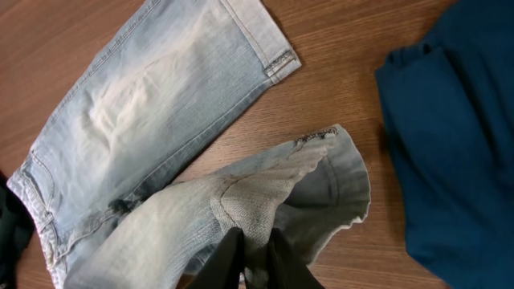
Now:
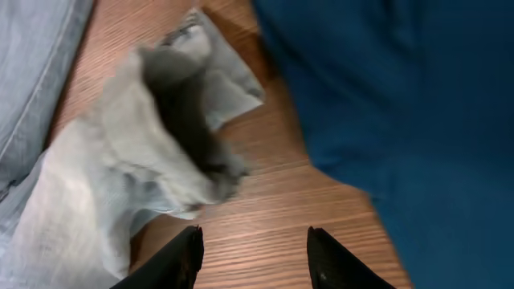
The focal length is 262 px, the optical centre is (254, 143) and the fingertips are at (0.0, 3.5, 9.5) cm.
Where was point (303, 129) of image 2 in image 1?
[406, 223]
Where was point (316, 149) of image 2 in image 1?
[415, 241]
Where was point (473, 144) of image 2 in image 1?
out of view
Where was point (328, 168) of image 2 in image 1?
[424, 261]
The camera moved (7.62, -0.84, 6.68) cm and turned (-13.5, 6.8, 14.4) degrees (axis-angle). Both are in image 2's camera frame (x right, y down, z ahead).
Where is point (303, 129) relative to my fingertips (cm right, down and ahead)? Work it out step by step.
In image 1: (406, 223)
Lens distortion: small
Corrected for the turn = (406, 223) rotated by (13.5, -6.8, -14.4) degrees = (370, 124)
Parallax in x = 370 - 303 = 67 px
Pixels from centre = 370 - 254 = 116 px
Depth = (focal length * move right - pixels from centre * move ahead) / parallax = (262 * 7.62 - 116 * 6.68) / 67 = (1996.44 - 774.88) / 67 = 1221.56 / 67 = 18.2 cm
Right of the camera = (x - centre x) * depth / focal length = (303 - 254) * 18.2 / 262 = 3.4 cm
Down from the camera = (y - centre y) * depth / focal length = (129 - 143) * 18.2 / 262 = -1.0 cm
From the fingertips = (right, down, depth) - fingertips = (3.4, -1.0, 18.2) - (0.0, 3.5, 9.5) = (3.4, -4.5, 8.7) cm
If I closed now, would that point be between the fingertips? no
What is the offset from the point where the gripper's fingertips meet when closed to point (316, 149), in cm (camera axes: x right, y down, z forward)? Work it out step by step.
In image 1: (415, 241)
Lens distortion: small
Corrected for the turn = (415, 241) rotated by (13.5, -6.8, -14.4) degrees = (380, 138)
Parallax in x = 380 - 316 = 64 px
Pixels from centre = 380 - 254 = 126 px
Depth = (focal length * move right - pixels from centre * move ahead) / parallax = (262 * 7.62 - 126 * 6.68) / 64 = (1996.44 - 841.68) / 64 = 1154.76 / 64 = 18.0 cm
Right of the camera = (x - centre x) * depth / focal length = (316 - 254) * 18.0 / 262 = 4.3 cm
Down from the camera = (y - centre y) * depth / focal length = (149 - 143) * 18.0 / 262 = 0.4 cm
From the fingertips = (right, down, depth) - fingertips = (4.3, 0.4, 18.0) - (0.0, 3.5, 9.5) = (4.3, -3.1, 8.5) cm
If I closed now, would that point be between the fingertips? no
